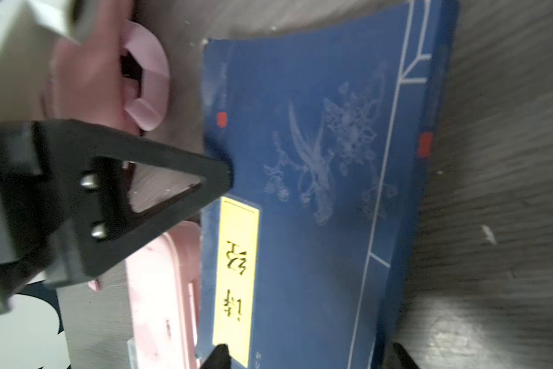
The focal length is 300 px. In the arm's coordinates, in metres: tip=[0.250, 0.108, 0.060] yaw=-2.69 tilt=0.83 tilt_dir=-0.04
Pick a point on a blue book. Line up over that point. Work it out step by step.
Blue book: at (320, 104)
Going straight down, the gripper lands at: (348, 326)
Error right in the picture: about -0.017 m
Error up in the picture: about 0.076 m
Picture right, in the arm's axes = (cos(yaw), sin(yaw)) = (cos(-2.69), sin(-2.69)) = (-0.900, -0.436)
Picture up, in the arm's axes = (-sin(yaw), cos(yaw)) = (0.436, -0.900)
Move = error right * picture right + error up * picture up = -0.017 * (-0.900, -0.436) + 0.076 * (0.436, -0.900) = (0.048, -0.061) m
Target = tip + move = (0.250, 0.108) + (0.048, -0.061) = (0.298, 0.047) m
Distance to move = sqrt(0.048^2 + (-0.061)^2) = 0.078 m
Lined up already (within 0.02 m)? 0.078 >= 0.02, so no
